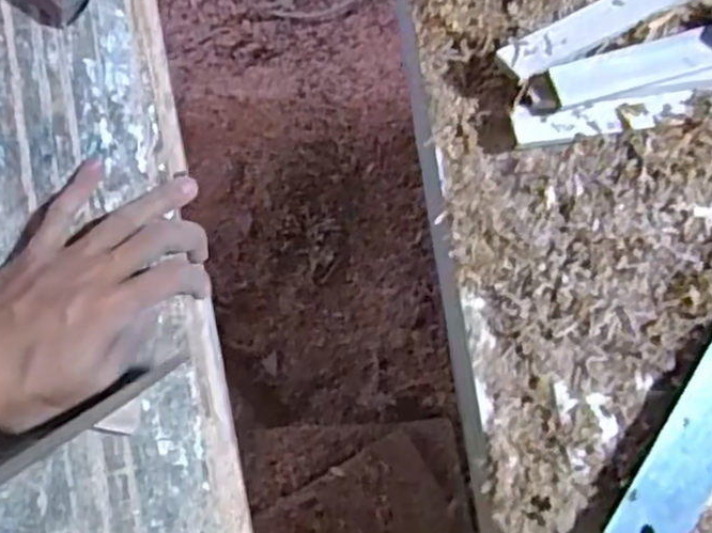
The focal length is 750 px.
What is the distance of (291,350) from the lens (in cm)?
84.6

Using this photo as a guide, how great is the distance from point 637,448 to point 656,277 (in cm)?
9.2

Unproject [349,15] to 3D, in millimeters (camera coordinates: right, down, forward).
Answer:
(-11, -358, 1054)

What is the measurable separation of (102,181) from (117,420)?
0.132 metres

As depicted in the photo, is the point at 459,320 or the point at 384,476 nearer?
the point at 459,320

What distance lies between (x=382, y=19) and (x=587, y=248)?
71.9cm

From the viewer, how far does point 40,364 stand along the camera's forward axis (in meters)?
0.338

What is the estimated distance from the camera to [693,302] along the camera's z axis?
42.3 cm

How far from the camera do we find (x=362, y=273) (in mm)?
857

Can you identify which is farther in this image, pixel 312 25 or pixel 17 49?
pixel 312 25

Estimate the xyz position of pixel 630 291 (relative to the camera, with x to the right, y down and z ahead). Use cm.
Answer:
(14.6, 1.3, 42.4)

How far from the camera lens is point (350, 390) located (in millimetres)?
832

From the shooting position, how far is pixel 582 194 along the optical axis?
42.7cm

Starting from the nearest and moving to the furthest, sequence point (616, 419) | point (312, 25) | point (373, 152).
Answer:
point (616, 419), point (373, 152), point (312, 25)

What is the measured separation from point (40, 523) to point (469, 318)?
0.250 metres

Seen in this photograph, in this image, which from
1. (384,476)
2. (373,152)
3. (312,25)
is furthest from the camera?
(312,25)

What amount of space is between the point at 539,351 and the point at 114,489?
234 mm

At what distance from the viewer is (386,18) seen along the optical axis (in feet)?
3.458

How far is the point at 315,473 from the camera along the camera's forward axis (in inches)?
29.73

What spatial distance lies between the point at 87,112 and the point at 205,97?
1.741 ft

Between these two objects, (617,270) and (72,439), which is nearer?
(72,439)

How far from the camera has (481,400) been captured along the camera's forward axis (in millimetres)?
421

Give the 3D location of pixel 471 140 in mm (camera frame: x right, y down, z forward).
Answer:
(67, -74, 444)
